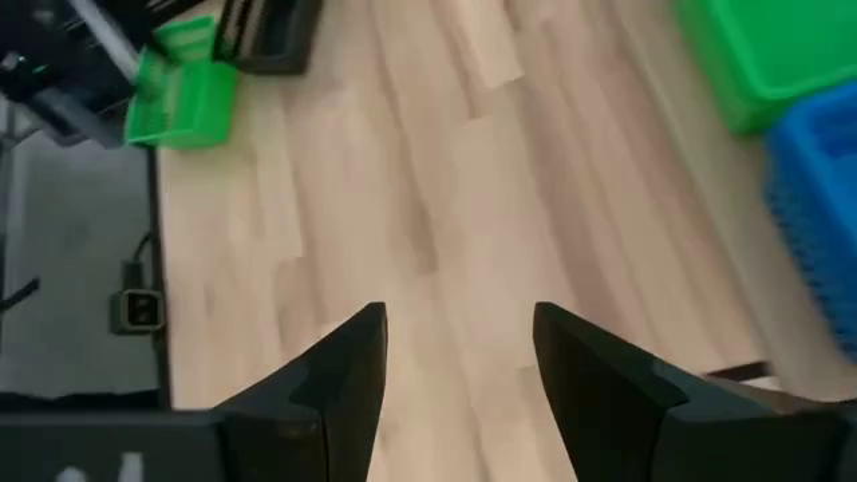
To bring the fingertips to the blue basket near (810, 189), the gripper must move thirteen centimetres to the right, two centimetres up and six centimetres forward.
